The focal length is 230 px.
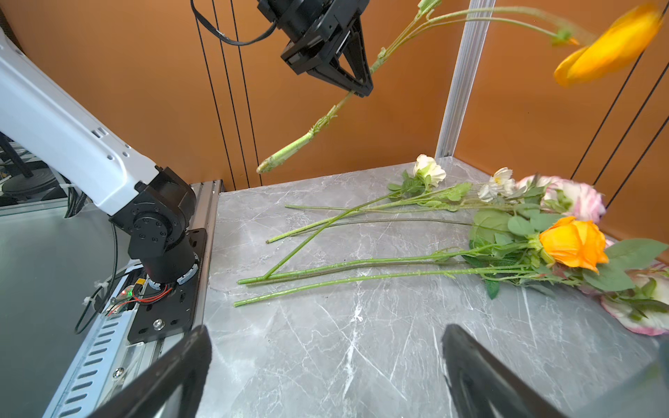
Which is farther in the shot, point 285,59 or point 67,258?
point 67,258

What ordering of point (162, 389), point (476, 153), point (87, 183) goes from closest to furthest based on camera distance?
point (162, 389) → point (87, 183) → point (476, 153)

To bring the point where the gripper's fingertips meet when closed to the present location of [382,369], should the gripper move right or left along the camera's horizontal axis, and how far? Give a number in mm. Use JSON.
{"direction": "right", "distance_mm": 63}

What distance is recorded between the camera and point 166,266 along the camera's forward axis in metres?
0.33

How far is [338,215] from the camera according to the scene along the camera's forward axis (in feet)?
1.60

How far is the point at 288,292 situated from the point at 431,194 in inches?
14.87

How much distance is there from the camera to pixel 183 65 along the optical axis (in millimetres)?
506

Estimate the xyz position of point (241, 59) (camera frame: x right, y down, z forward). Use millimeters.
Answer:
(-189, -301, 527)

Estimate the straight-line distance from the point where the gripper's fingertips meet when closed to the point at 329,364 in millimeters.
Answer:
208

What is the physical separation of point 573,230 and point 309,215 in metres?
0.40

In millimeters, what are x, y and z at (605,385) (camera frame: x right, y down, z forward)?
(292, 180, 245)

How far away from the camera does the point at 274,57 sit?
54.3 centimetres

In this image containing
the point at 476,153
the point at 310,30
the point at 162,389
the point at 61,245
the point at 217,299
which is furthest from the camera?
the point at 476,153

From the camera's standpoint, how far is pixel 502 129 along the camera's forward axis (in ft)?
2.07

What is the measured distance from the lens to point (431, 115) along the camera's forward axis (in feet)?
2.43

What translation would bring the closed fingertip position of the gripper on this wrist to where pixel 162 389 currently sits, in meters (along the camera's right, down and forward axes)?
(-0.047, 0.002, -0.025)

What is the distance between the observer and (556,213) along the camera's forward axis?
0.34 metres

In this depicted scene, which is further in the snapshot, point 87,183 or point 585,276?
point 585,276

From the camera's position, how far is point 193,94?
1.757ft

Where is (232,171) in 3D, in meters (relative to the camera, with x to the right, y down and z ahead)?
(-0.256, -0.079, 0.642)

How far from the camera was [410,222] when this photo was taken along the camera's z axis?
1.568 ft

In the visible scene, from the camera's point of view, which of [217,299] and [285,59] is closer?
[285,59]

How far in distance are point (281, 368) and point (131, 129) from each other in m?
0.58

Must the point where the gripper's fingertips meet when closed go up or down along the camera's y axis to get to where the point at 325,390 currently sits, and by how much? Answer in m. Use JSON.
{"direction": "down", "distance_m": 0.133}

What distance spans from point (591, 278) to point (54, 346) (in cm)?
66.9

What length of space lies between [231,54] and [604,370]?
0.75 metres

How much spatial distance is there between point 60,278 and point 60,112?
283mm
